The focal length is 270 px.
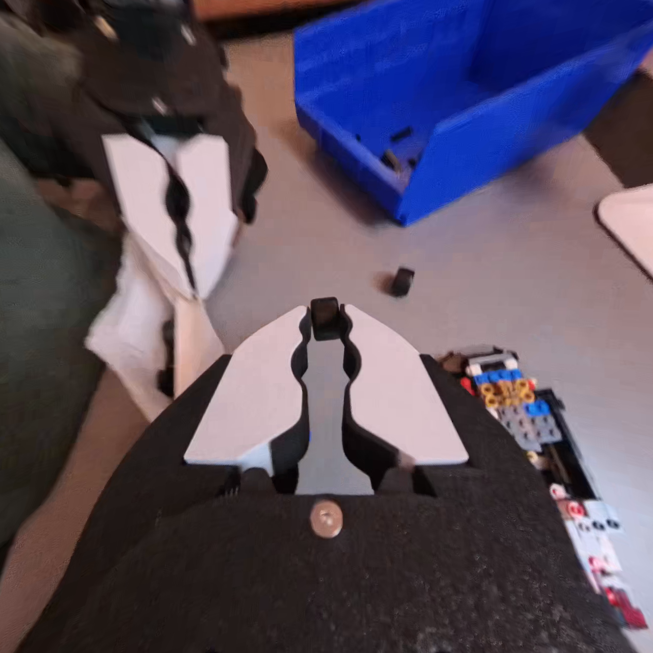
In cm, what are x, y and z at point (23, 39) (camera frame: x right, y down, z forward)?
(-28.3, -26.8, 25.6)

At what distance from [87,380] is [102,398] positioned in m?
0.021

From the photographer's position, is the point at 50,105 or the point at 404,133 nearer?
the point at 50,105

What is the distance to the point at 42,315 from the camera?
0.701 ft

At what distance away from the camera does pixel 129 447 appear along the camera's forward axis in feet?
0.724

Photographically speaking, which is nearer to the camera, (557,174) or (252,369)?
(252,369)

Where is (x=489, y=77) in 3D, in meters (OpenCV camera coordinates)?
(0.229, -0.350, 0.385)

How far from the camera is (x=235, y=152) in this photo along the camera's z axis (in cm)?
16.1

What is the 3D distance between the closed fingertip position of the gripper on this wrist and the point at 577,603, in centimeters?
12.0

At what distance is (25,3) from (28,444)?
0.746 metres

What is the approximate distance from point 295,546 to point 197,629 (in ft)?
0.052

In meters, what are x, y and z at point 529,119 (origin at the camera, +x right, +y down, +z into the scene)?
(0.178, -0.181, 0.240)

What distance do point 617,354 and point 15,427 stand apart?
45.0 cm

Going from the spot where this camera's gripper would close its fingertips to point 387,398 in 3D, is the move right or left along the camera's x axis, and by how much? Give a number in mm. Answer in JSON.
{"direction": "right", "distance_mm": 18}

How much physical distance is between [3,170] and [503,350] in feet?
1.358

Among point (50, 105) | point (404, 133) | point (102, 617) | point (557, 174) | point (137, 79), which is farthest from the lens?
point (404, 133)

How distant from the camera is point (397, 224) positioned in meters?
0.299

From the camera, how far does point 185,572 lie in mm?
43

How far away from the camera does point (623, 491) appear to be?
0.595ft

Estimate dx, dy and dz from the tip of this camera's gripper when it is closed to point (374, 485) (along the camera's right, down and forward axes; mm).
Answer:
(33, 117, 44)

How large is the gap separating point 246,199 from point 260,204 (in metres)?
0.155

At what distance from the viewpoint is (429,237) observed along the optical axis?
0.287 meters

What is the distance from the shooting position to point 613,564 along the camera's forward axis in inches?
5.90

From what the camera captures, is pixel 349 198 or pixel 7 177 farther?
pixel 349 198

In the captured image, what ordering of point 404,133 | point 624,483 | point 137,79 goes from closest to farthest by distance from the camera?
point 137,79, point 624,483, point 404,133

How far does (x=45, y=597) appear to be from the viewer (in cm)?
18.2

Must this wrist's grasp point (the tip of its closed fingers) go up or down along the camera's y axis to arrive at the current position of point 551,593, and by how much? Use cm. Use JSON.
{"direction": "down", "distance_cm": 4.8}
